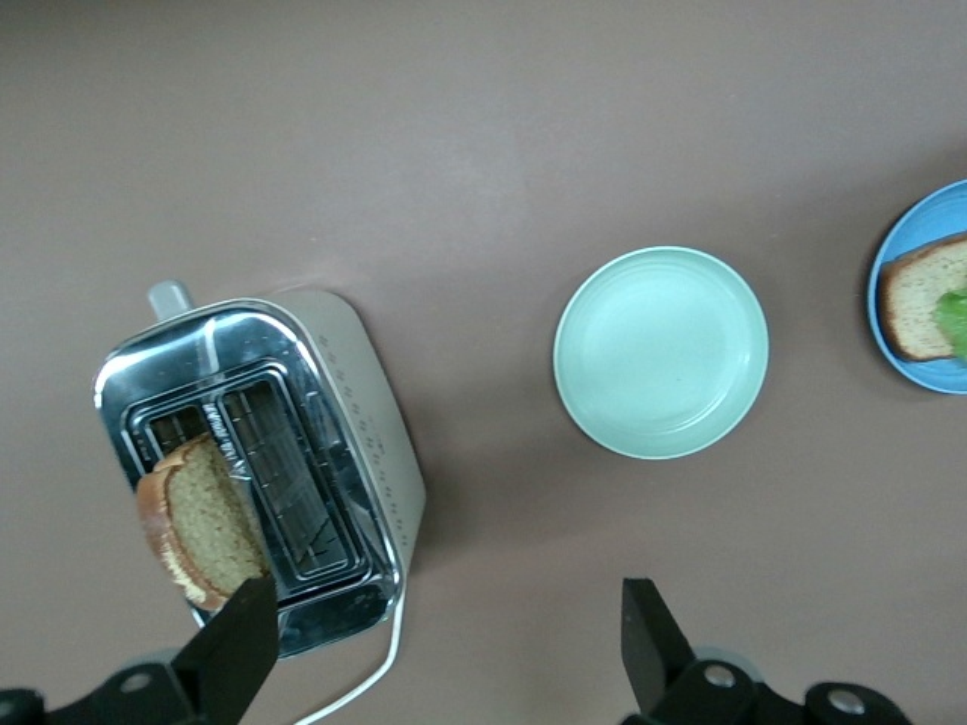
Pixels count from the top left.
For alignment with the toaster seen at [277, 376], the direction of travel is left.
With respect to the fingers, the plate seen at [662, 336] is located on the right.
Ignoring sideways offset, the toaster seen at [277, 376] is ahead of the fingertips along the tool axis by two hundred thirteen millimetres.
